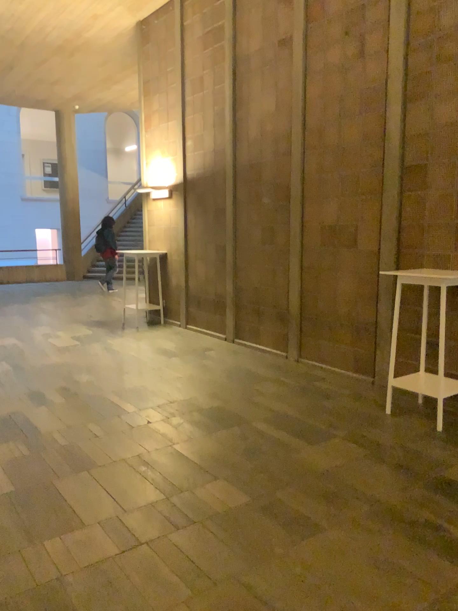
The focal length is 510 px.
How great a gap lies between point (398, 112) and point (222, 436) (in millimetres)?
3174

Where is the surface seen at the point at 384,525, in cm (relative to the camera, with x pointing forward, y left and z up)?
(260, -80, -116)

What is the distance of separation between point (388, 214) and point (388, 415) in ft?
5.89

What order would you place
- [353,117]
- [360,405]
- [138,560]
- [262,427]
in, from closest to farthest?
[138,560], [262,427], [360,405], [353,117]

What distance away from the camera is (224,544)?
2453mm

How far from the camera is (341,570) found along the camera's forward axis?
227 centimetres

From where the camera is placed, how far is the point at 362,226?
4.89 metres

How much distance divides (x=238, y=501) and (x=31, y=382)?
2885mm

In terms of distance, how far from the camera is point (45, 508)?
275cm

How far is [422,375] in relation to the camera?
13.7 ft

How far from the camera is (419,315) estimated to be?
435cm

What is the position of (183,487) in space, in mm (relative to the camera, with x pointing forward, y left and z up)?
(2992, 262, -1112)

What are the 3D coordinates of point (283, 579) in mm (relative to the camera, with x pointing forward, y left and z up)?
(2203, -243, -1224)

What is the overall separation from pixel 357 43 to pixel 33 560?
4858 millimetres

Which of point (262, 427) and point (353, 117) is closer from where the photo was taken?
point (262, 427)

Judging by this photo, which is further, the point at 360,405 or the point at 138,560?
the point at 360,405

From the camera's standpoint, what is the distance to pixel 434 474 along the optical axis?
311 centimetres

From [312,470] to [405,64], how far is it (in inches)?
137

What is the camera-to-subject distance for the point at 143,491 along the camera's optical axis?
115 inches

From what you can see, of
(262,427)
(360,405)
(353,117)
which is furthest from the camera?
(353,117)

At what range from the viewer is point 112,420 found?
402 cm

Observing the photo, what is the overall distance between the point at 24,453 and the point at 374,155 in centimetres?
386
